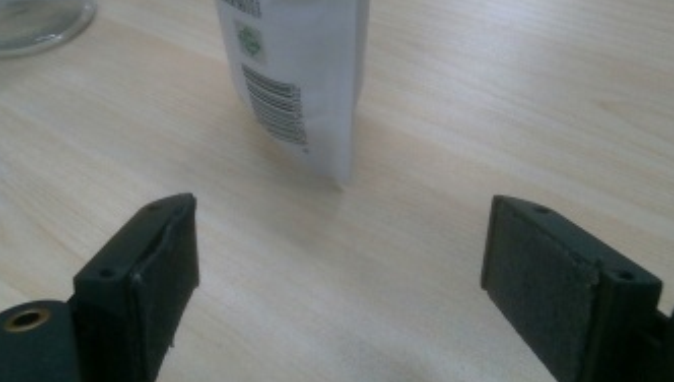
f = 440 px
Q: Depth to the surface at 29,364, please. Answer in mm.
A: 52 millimeters.
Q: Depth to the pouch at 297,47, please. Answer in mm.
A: 130 millimeters.
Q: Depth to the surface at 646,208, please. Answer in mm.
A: 171 millimeters.
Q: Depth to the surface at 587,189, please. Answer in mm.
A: 176 millimeters.
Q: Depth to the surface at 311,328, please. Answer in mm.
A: 140 millimeters.
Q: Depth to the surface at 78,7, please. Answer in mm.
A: 241 millimeters.
